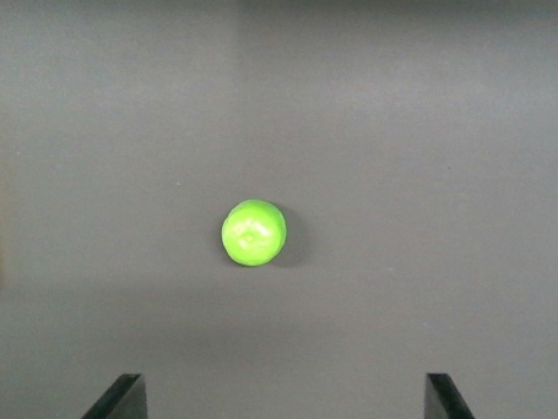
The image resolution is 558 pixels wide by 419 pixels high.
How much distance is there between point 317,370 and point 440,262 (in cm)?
21.8

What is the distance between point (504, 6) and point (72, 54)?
52.4cm

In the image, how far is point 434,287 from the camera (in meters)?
0.601

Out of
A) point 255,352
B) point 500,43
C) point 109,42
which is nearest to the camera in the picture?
point 500,43

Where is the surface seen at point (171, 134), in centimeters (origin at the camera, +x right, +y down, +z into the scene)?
(-13.4, -9.4, 60.4)

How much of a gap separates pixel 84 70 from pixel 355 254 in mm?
408

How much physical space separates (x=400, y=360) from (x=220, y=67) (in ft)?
1.450

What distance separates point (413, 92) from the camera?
571 millimetres

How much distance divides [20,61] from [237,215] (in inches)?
13.20

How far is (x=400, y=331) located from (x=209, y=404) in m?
0.280

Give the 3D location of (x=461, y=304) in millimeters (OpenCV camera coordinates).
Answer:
(238, 124, 600)

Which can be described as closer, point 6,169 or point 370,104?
point 370,104

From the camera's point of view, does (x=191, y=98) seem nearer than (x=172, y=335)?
Yes

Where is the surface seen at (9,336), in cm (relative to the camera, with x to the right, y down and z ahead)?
(-36.8, 17.4, 66.1)

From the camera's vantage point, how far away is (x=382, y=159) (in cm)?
58.5

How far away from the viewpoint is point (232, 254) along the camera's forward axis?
55.6cm

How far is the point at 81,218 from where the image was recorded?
629 millimetres

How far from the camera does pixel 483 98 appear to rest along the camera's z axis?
0.564 metres

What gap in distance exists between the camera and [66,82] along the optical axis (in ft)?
1.991

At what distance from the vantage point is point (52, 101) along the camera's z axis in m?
0.612

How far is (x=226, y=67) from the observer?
587mm

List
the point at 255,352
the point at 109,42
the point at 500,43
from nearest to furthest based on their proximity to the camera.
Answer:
the point at 500,43
the point at 109,42
the point at 255,352

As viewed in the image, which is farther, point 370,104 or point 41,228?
point 41,228
